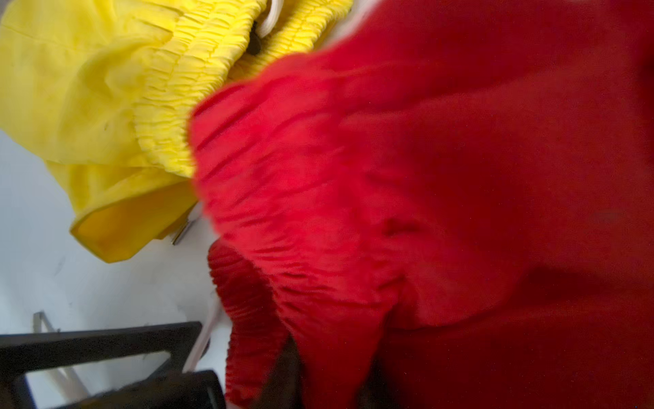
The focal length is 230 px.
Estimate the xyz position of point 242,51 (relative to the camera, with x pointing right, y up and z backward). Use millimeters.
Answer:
(-40, 68, -111)

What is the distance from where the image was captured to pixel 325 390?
0.224ft

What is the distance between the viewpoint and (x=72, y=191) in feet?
0.456

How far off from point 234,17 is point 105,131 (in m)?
0.086

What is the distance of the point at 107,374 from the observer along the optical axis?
4.87 inches

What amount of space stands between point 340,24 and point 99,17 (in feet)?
0.459

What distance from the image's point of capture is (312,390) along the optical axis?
6.9cm

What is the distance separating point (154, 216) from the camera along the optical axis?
0.383 feet

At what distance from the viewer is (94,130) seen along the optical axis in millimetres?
121

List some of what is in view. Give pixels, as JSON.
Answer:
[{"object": "waistband", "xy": [248, 311]}]

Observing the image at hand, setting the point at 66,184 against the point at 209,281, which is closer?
the point at 209,281

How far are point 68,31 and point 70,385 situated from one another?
19.6 cm

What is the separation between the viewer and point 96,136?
0.395 feet

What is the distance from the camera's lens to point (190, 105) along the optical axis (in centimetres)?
10.4

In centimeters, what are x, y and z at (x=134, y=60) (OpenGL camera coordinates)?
(-9.8, 6.7, -11.7)

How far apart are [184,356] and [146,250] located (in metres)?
0.064

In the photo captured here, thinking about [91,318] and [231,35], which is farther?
[91,318]
